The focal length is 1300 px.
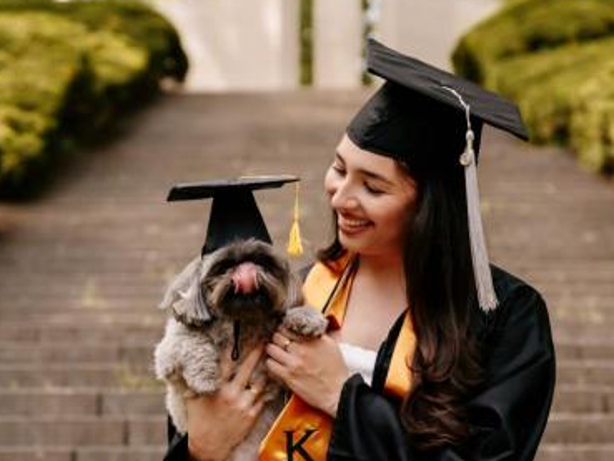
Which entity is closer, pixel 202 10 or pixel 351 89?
pixel 351 89

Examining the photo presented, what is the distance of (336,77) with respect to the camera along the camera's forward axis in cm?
2298

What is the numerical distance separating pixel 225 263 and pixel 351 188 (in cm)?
26

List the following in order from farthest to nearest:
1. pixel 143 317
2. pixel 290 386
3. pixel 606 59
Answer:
pixel 606 59
pixel 143 317
pixel 290 386

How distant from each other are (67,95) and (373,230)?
1172cm

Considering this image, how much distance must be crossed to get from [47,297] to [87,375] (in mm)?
2145

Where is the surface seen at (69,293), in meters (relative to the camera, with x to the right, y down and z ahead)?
(-1.65, 0.44, 9.03)

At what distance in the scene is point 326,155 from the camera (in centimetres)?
1344

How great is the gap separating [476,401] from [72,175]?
11.2 m

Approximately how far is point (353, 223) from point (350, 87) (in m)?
18.7

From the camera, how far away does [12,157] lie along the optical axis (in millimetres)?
11476

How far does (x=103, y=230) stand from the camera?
35.4 feet

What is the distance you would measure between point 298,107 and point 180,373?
14.8 m

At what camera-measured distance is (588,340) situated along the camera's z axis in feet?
24.5

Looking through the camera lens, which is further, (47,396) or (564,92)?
(564,92)

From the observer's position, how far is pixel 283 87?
890 inches

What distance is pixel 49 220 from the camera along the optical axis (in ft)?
36.6

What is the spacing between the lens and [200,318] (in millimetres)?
2318

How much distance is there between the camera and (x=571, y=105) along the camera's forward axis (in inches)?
520

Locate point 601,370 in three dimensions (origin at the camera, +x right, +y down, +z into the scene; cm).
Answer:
(159, 76, 698)

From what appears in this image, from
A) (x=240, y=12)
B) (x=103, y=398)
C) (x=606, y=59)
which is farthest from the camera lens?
(x=240, y=12)

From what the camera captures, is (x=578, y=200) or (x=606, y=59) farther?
(x=606, y=59)

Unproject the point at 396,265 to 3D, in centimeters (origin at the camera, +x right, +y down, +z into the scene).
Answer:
(17, 7, 244)
